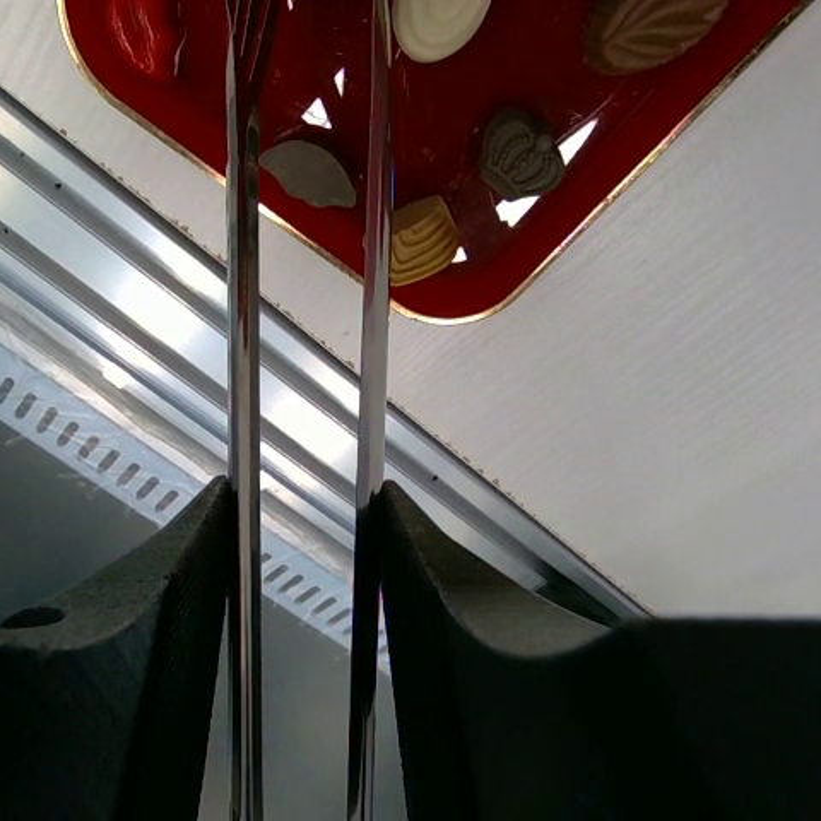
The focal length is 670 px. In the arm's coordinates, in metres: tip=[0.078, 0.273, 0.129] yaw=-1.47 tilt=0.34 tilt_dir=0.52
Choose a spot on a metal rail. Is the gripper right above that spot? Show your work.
Metal rail: pixel (110, 325)
Where the gripper would land: (356, 290)
Gap right in the image ≈ -0.099 m
Gap up in the image ≈ -0.020 m
Image right, in the arm's axes = (cos(yaw), sin(yaw)) = (cos(-1.47), sin(-1.47)) = (0.101, -0.995)
Image up, in the arm's axes = (-sin(yaw), cos(yaw)) = (0.995, 0.101)
Move = gap right × image right + gap up × image up = -0.099 × (0.101, -0.995) + (-0.020) × (0.995, 0.101) = (-0.030, 0.096) m
Target = tip + move = (0.078, 0.273) + (-0.030, 0.096) = (0.048, 0.369) m
Distance to move = √((-0.030)² + 0.096²) = 0.101 m
Lined up (within 0.02 m)? 0.101 ≥ 0.02, so no
